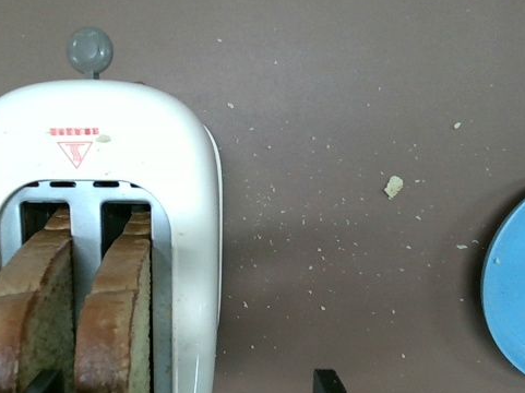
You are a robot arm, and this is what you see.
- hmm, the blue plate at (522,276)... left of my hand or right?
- Right.
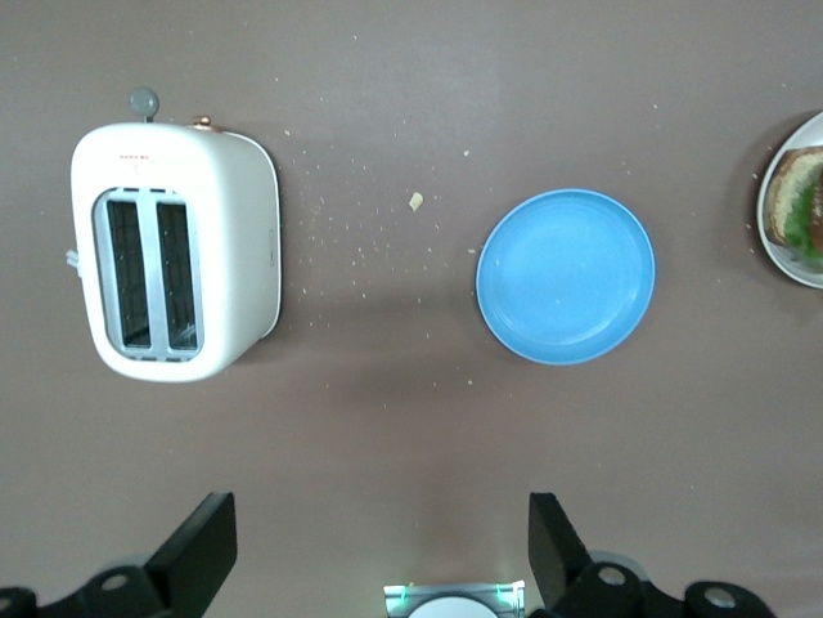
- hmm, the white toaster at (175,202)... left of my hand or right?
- Left.
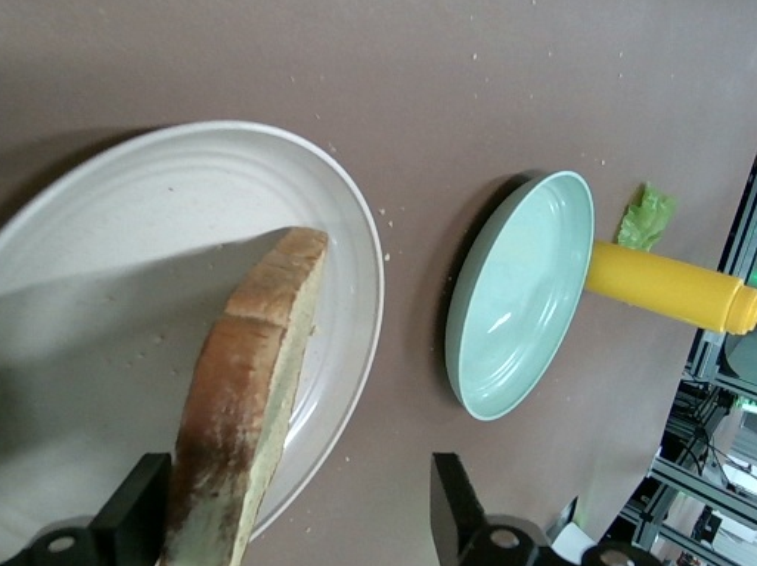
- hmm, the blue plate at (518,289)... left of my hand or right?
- Right.
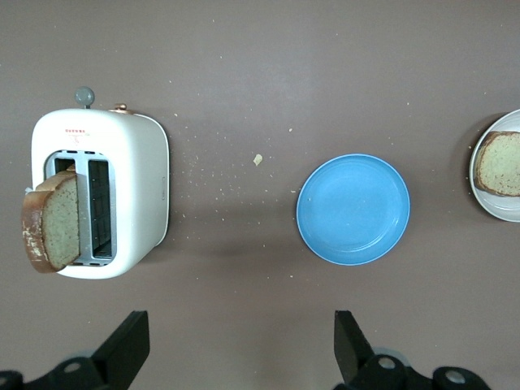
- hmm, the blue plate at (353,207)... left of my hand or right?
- Right.
